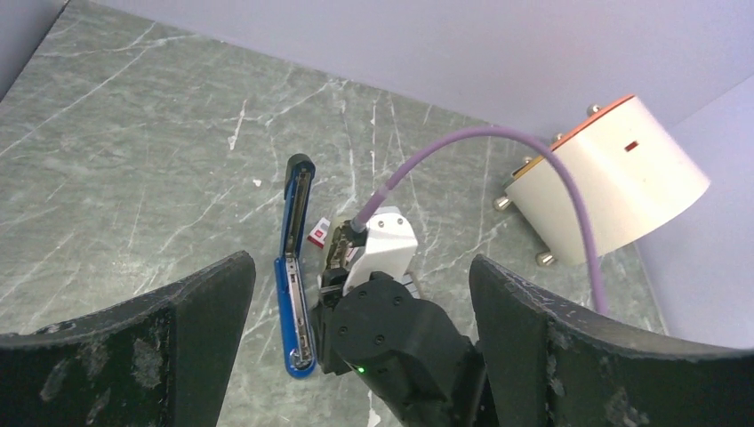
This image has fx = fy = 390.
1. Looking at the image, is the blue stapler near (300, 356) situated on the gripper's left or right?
Left
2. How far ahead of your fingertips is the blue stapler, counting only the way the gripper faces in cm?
~7 centimetres
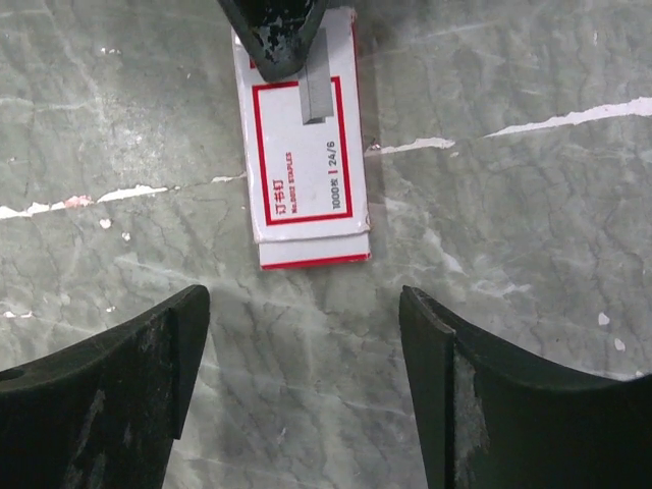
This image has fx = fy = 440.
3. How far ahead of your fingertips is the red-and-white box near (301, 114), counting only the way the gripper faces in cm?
~4 centimetres
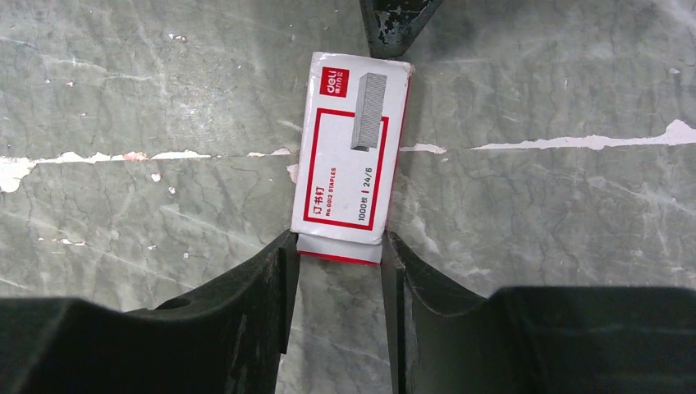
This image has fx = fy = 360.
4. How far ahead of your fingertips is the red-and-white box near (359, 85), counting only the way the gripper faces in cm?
~3 centimetres
